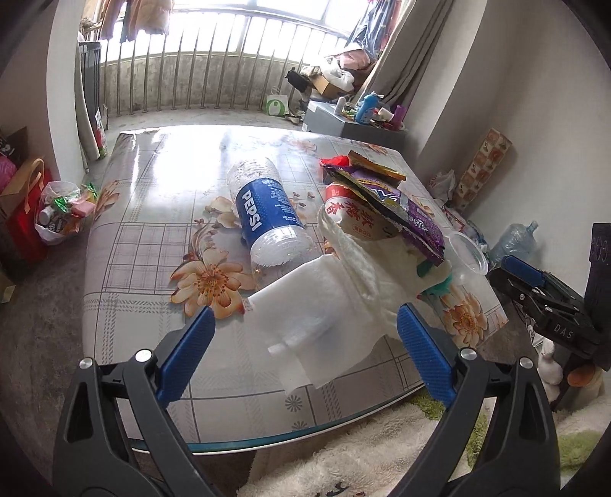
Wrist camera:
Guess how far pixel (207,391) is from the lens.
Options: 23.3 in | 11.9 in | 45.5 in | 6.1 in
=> 6.1 in
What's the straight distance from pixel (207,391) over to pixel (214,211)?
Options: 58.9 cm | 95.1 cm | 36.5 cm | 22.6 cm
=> 22.6 cm
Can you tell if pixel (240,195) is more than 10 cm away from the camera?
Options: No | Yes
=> Yes
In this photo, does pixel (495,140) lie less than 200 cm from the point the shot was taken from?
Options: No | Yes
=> Yes
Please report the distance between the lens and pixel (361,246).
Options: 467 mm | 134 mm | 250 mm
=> 250 mm
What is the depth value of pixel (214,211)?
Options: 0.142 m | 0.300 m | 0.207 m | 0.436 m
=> 0.300 m
